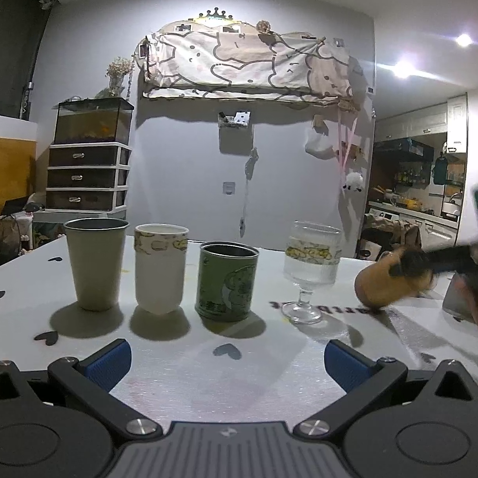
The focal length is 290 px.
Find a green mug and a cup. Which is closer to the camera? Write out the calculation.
Green mug: pixel (227, 269), depth ~ 32.8 cm
Cup: pixel (96, 241), depth ~ 29.5 cm
Comparison: 29.5 < 32.8
Closer to the camera: cup
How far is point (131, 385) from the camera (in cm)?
21.8
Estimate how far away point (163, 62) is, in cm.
102.7
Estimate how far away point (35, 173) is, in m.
1.194
